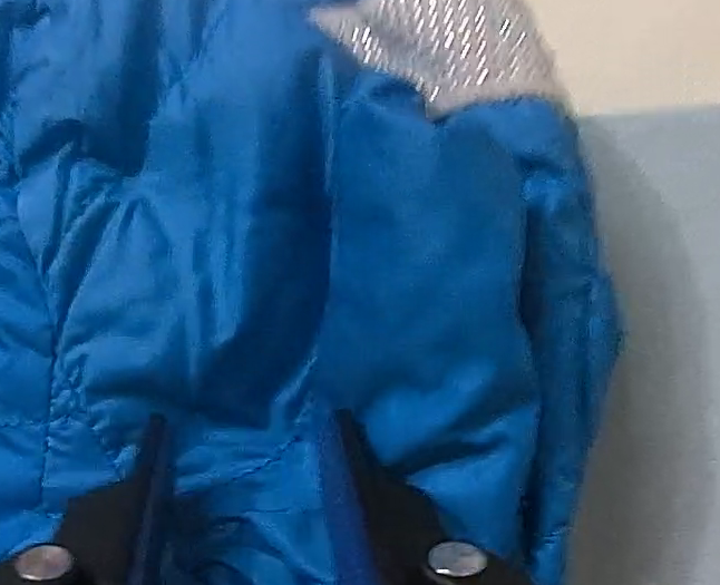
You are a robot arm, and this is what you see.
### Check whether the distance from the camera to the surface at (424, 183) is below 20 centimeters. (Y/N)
Y.

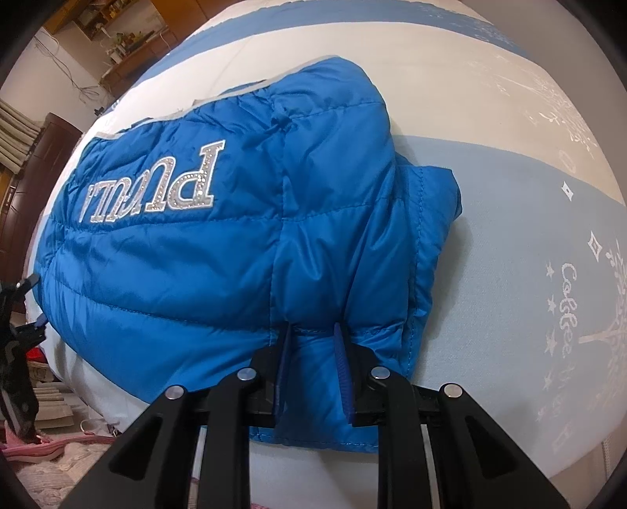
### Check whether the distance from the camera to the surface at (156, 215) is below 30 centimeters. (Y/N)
Y.

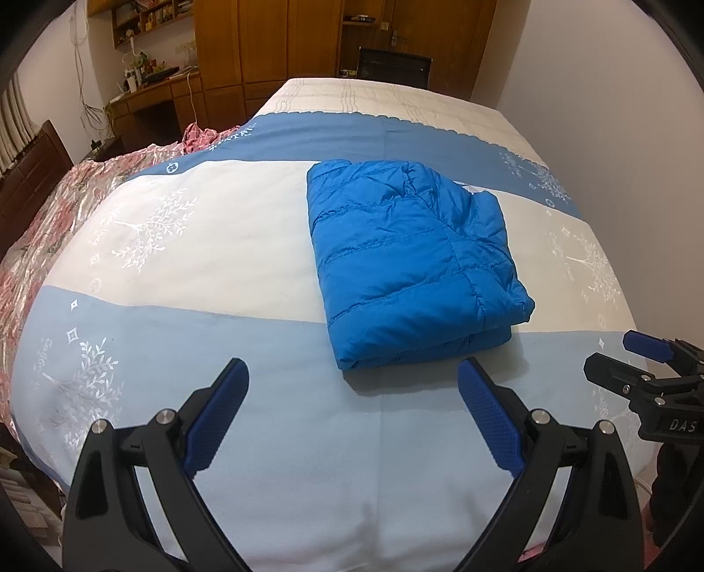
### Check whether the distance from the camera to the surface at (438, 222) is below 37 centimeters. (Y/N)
Y.

